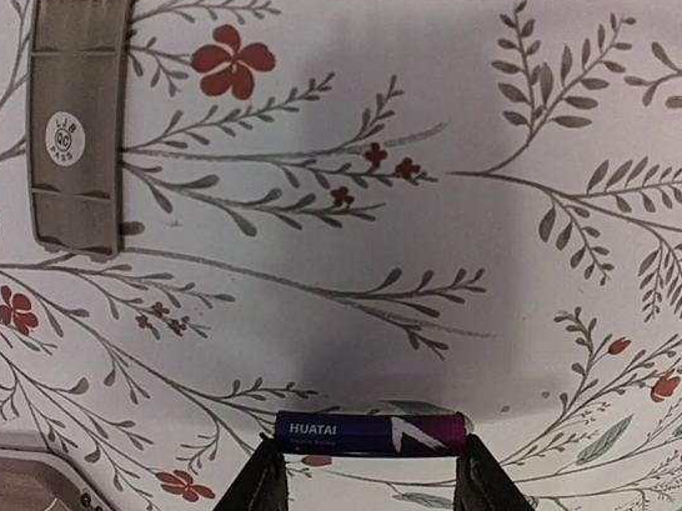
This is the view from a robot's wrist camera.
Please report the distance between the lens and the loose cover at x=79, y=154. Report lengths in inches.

2.9 in

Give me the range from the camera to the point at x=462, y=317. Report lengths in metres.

0.089 m

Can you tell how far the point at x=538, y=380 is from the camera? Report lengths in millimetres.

97 mm

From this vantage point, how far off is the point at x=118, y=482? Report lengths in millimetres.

120 mm

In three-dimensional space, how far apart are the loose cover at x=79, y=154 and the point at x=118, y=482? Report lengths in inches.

4.4 in

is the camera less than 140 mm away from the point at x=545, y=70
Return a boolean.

true

